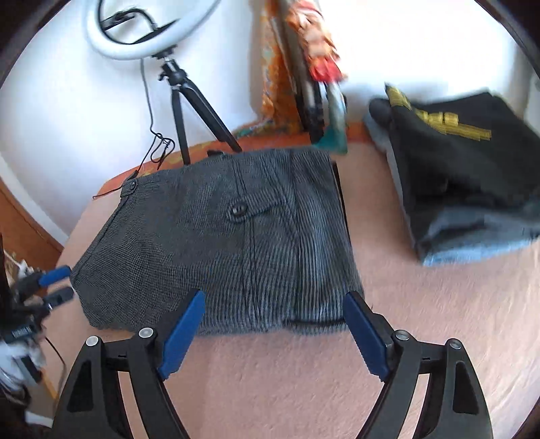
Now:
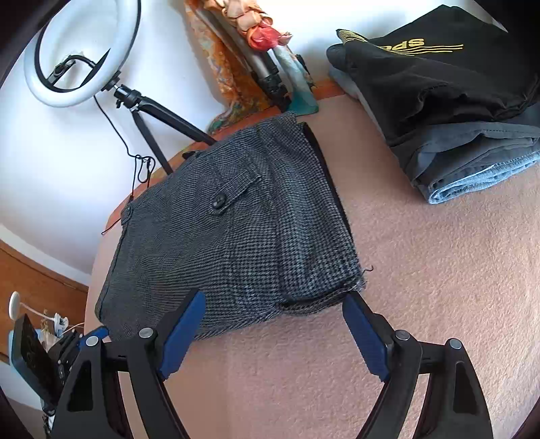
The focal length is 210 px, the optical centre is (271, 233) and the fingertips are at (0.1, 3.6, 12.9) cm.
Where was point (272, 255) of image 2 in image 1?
[293, 278]
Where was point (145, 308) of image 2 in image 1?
[132, 290]
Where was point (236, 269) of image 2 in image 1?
[255, 280]
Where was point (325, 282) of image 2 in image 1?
[333, 312]
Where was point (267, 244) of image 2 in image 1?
[289, 266]
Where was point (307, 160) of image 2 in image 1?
[331, 198]
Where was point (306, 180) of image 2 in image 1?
[327, 216]
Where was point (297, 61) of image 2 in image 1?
[343, 101]
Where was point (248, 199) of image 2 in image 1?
[270, 218]
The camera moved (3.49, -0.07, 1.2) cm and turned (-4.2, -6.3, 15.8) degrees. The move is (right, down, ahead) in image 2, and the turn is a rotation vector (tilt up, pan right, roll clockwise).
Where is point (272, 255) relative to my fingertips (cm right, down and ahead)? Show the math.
Same point in image 1: (293, 278)
Lens distortion: small
Without the rotation = (293, 278) rotated by (4.2, 6.3, -15.8) degrees = (326, 252)
Disparity in x = 326 − 272 = 54 px
Pixels from centre = 326 − 271 = 55 px
Depth = (focal length × move right − pixels from centre × move ahead) ÷ disparity = (210 × 3.49 − 55 × 1.2) ÷ 54 = (732.9 − 66) ÷ 54 = 666.9 ÷ 54 = 12.3 cm
Right of the camera = (x − centre x) × depth ÷ focal length = (272 − 271) × 12.3 ÷ 210 = 0.1 cm
Down from the camera = (y − centre y) × depth ÷ focal length = (255 − 233) × 12.3 ÷ 210 = 1.3 cm
Offset = (right, down, depth) − fingertips = (0.1, 1.3, 12.3) − (0.1, 3.6, 12.9) = (0.0, -2.3, -0.6) cm
If I closed now, would that point be between the fingertips? no
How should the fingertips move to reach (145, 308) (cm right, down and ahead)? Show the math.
Same point in image 1: (132, 290)
Lens distortion: too large to triangulate
Estimated depth ≈ 20.4 cm
Right of the camera ≈ -14.9 cm
Down from the camera ≈ 8.8 cm
Offset = (right, down, depth) − fingertips = (-14.9, 8.8, 20.4) − (0.1, 3.6, 12.9) = (-15.0, 5.2, 7.5) cm
If I closed now, would that point be between the fingertips? no
